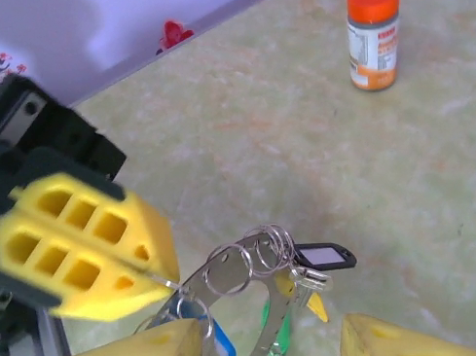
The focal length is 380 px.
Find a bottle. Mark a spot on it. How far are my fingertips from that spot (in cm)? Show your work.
Where the fingertips would meet: pixel (270, 334), depth ≈ 9.3 cm
Bottle: pixel (372, 0), depth ≈ 37.3 cm
Forward = object depth - fingertip depth = 37.3 - 9.3 = 28.0 cm
Right of the fingertips ≈ 10.6 cm
Down from the fingertips ≈ -22.1 cm
Straight-line distance = √(forward² + right² + down²) = √(28.0² + 10.6² + (-22.1)²) = 37.2 cm
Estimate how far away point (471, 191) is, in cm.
34.2
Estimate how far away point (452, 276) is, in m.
0.30
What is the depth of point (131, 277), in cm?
13.7
